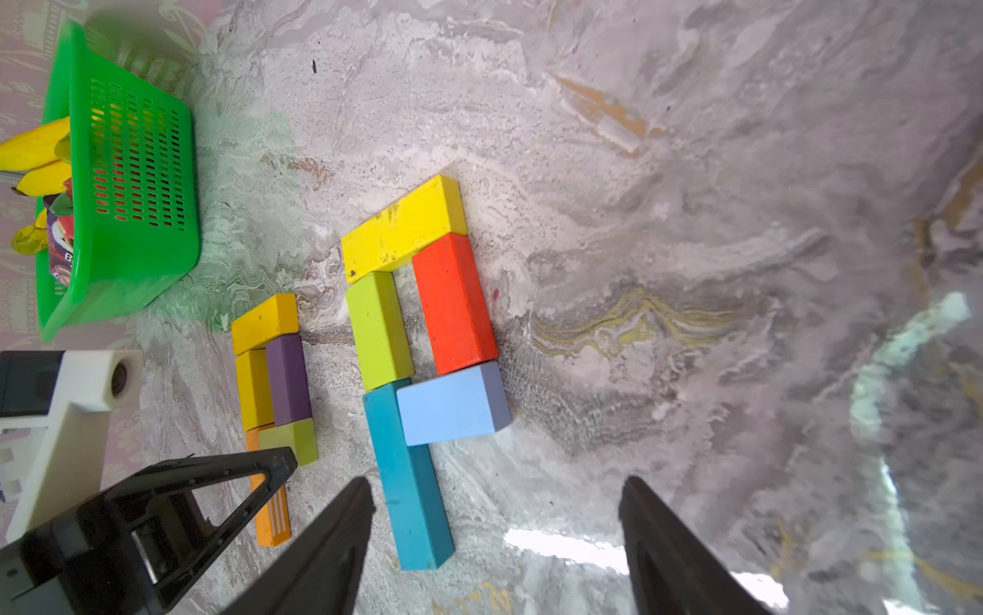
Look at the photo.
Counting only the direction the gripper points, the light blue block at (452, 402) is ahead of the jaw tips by 6.5 centimeters.
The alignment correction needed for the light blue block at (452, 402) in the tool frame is 2.0 centimeters left and 2.6 centimeters down.
